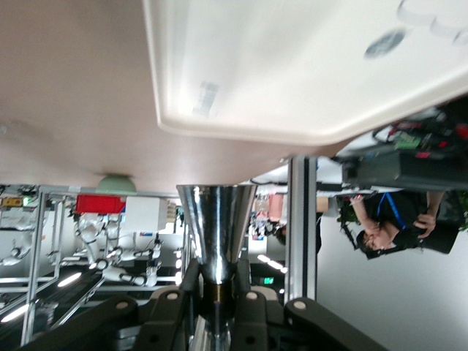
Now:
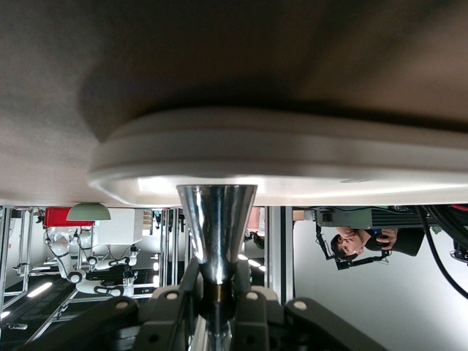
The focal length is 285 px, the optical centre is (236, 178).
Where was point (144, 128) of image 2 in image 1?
out of view
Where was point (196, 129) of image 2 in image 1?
out of view
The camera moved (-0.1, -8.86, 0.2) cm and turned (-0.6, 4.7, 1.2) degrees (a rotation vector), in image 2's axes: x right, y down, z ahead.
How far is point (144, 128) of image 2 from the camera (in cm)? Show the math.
In image 1: out of view, so can't triangulate
Depth by eye ~ 5.5 cm
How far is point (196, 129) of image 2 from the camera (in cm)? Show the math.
In image 1: out of view, so can't triangulate
Depth by eye ~ 5.1 cm
